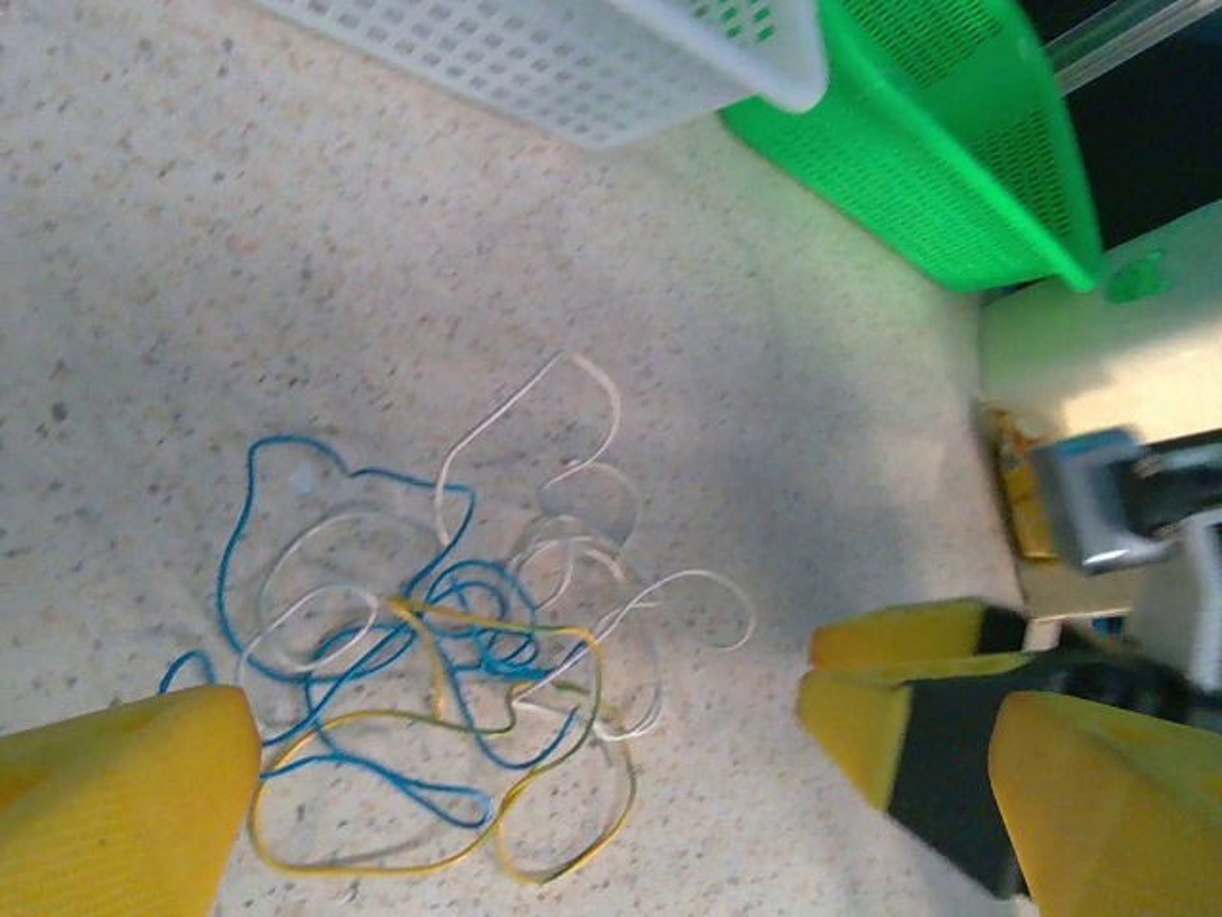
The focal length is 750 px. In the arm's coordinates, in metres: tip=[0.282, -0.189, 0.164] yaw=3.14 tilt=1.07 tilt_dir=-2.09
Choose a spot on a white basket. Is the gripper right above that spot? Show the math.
White basket: at (596, 71)
Going straight down, the gripper lands at: (248, 747)
Error right in the picture: about 0.060 m
Error up in the picture: about 0.237 m
Picture right, in the arm's axes = (cos(yaw), sin(yaw)) = (cos(3.14), sin(3.14)) = (-1.000, 0.002)
Picture up, in the arm's axes = (-sin(yaw), cos(yaw)) = (-0.002, -1.000)
Move = error right * picture right + error up * picture up = 0.060 * (-1.000, 0.002) + 0.237 * (-0.002, -1.000) = (-0.060, -0.237) m
New position = tip + move = (0.282, -0.189) + (-0.060, -0.237) = (0.222, -0.426) m
Length of the move = sqrt((-0.060)^2 + (-0.237)^2) = 0.244 m
Lined up (within 0.02 m)? 0.244 >= 0.02, so no
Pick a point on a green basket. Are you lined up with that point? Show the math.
Green basket: at (940, 138)
Going straight down, the gripper lands at: (248, 747)
Error right in the picture: about 0.257 m
Error up in the picture: about 0.302 m
Picture right, in the arm's axes = (cos(yaw), sin(yaw)) = (cos(3.14), sin(3.14)) = (-1.000, 0.002)
Picture up, in the arm's axes = (-sin(yaw), cos(yaw)) = (-0.002, -1.000)
Move = error right * picture right + error up * picture up = 0.257 * (-1.000, 0.002) + 0.302 * (-0.002, -1.000) = (-0.258, -0.301) m
New position = tip + move = (0.282, -0.189) + (-0.258, -0.301) = (0.024, -0.490) m
Length of the move = sqrt((-0.258)^2 + (-0.301)^2) = 0.396 m
Lined up (within 0.02 m)? 0.396 >= 0.02, so no
